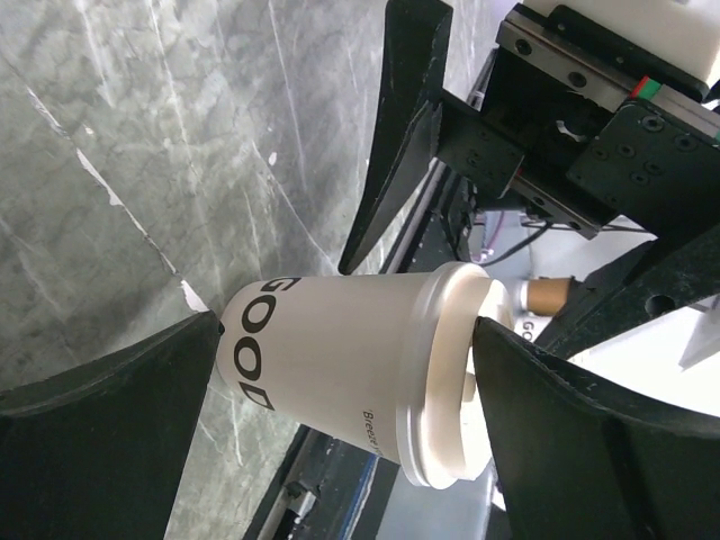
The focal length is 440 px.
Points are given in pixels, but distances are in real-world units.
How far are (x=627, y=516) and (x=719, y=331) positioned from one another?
0.79 meters

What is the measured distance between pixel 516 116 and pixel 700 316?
0.91 m

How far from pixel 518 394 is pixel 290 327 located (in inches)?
3.92

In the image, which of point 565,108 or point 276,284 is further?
point 276,284

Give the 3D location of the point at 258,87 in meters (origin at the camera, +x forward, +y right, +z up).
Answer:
(0.224, -0.051, 0.095)

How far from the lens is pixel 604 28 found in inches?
4.92

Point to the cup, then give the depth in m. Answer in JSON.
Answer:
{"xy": [338, 360], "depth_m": 0.161}

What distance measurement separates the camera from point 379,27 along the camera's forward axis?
33.2 centimetres

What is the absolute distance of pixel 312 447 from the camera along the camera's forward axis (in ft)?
0.93

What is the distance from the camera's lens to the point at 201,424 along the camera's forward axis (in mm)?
204

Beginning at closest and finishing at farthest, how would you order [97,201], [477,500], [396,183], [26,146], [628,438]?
[628,438], [26,146], [97,201], [396,183], [477,500]

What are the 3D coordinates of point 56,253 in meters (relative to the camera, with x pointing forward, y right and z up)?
(0.147, -0.102, 0.006)

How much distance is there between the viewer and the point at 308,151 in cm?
26.3

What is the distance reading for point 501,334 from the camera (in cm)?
12.2

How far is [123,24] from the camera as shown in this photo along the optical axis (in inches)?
6.38

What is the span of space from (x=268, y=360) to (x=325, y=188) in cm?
13.3

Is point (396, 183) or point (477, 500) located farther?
point (477, 500)

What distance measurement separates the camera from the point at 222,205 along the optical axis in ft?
0.68
